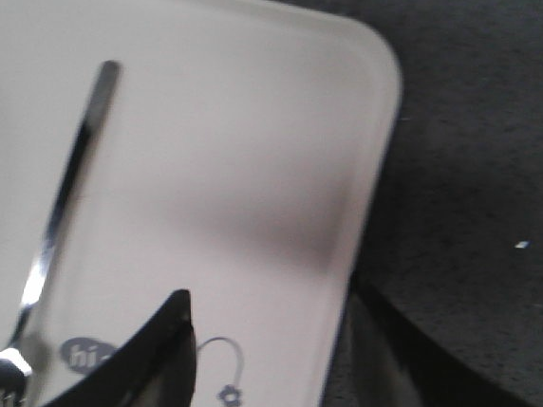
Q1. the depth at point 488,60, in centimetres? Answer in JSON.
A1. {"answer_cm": 22.9}

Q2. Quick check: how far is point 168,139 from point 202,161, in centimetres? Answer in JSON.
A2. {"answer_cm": 2.0}

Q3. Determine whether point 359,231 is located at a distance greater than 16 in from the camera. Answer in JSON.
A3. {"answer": false}

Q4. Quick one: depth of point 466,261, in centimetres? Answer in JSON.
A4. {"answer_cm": 23.3}

